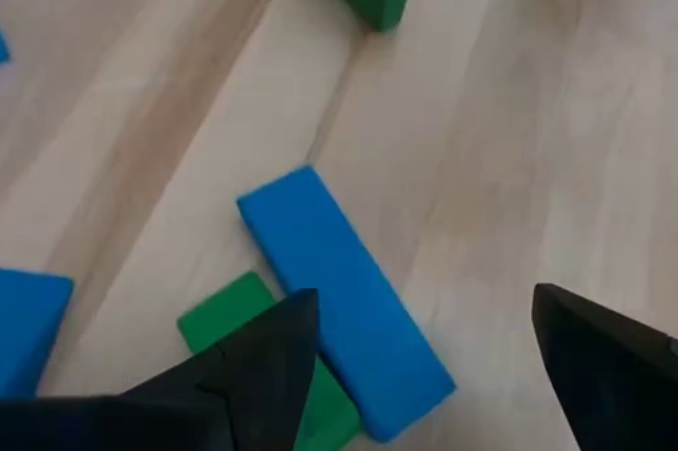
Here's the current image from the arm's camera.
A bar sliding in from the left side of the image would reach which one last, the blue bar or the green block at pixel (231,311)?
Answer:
the blue bar
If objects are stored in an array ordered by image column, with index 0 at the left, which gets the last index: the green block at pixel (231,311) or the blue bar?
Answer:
the blue bar
